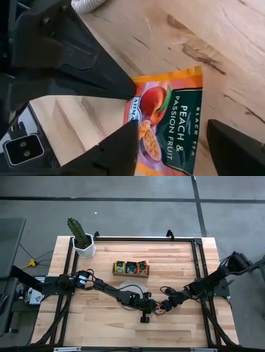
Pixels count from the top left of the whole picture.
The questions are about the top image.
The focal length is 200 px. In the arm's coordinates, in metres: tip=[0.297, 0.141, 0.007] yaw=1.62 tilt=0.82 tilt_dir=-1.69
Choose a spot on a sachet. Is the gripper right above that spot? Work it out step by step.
Sachet: pixel (166, 129)
Spot straight below the gripper: (182, 124)
Error right in the image: about -0.010 m
Error up in the image: about -0.006 m
Image right, in the arm's axes = (cos(yaw), sin(yaw)) = (cos(1.62), sin(1.62)) = (-0.049, 0.999)
Image up, in the arm's axes = (-sin(yaw), cos(yaw)) = (-0.999, -0.049)
Move = error right * image right + error up * image up = -0.010 * (-0.049, 0.999) + (-0.006) * (-0.999, -0.049) = (0.006, -0.010) m
New position = tip + move = (0.297, 0.141) + (0.006, -0.010) = (0.303, 0.131) m
Distance to move = sqrt(0.006^2 + (-0.010)^2) = 0.012 m
Lined up (within 0.02 m)? 0.012 < 0.02, so yes
